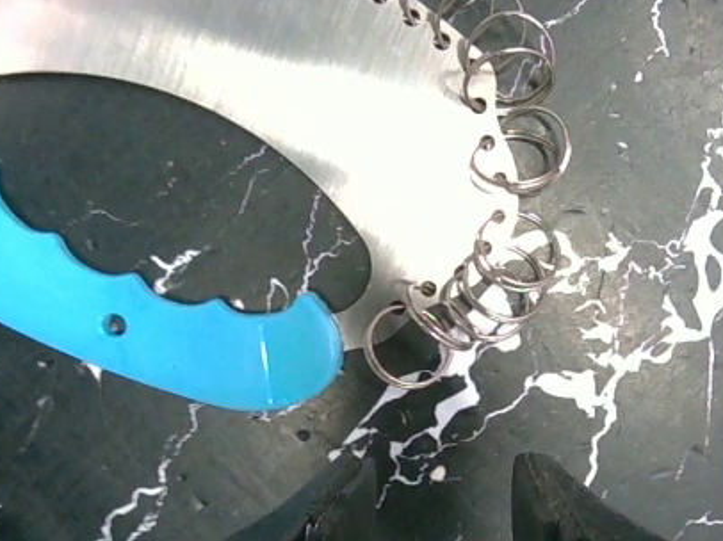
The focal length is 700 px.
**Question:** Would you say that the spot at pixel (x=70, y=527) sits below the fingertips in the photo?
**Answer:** yes

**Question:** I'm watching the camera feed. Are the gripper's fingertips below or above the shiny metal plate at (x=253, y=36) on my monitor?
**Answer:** below

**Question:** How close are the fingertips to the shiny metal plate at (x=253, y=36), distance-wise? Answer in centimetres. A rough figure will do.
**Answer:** 12

